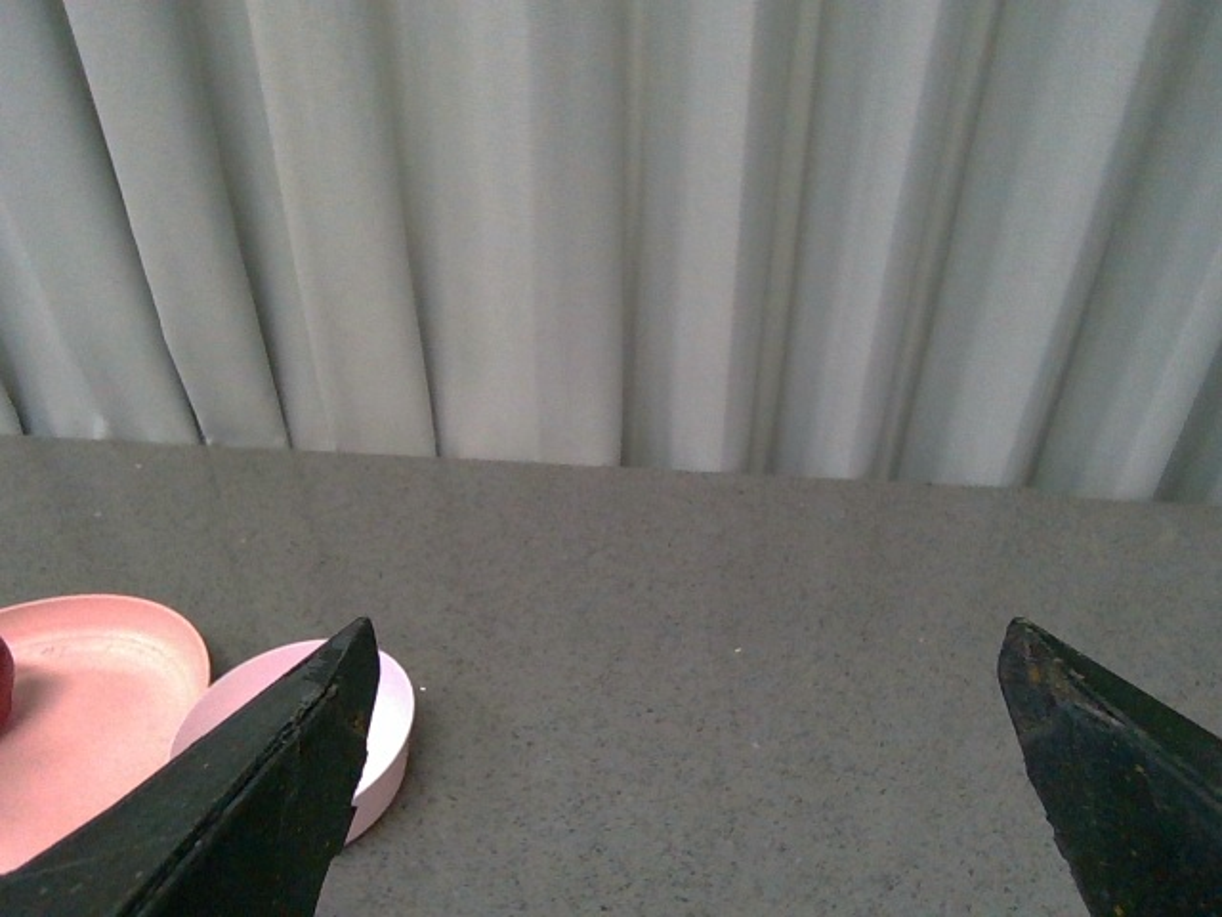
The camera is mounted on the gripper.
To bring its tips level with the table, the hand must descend 29.3 cm.
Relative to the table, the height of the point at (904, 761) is 0.0 cm.
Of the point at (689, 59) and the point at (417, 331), the point at (417, 331) is lower.
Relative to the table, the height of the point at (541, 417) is 4.8 cm.
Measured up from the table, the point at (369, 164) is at 26.6 cm.
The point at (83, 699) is 0.0 cm above the table.
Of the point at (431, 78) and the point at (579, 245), the point at (431, 78) is higher.
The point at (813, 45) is 34.8 cm above the table.
